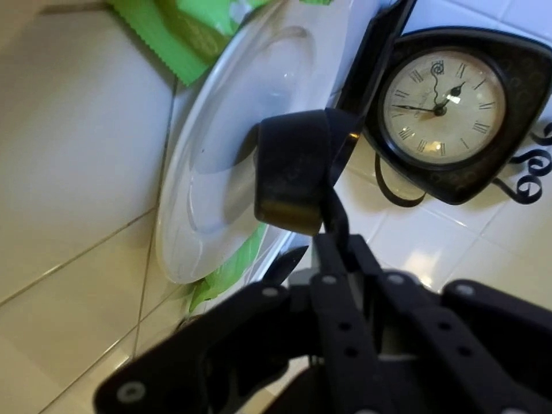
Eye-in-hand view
### Please determine how far apart the pot seen at x=291, y=167 and the plate seen at x=211, y=189 are. Roughly is fine.
Estimated: 81mm.

### What is the distance between the camera and the plate seen at x=211, y=189? Roughly is fine.
The depth is 274mm.

### When you look at this photo, can you tell me which of the two, point x=461, y=255 or point x=299, y=297, is positioned farther away from the camera that took it?
The more distant is point x=461, y=255.

### Ranking the pot seen at x=291, y=167 and point x=228, y=185 by distance from the camera, which comes out farther?
Point x=228, y=185 is farther.

### Point x=71, y=96 or point x=309, y=301, which one's closer?
That would be point x=309, y=301.

### Estimate the true distance between point x=299, y=297 and point x=461, y=255. Roughly is fine.
The distance is about 514mm.

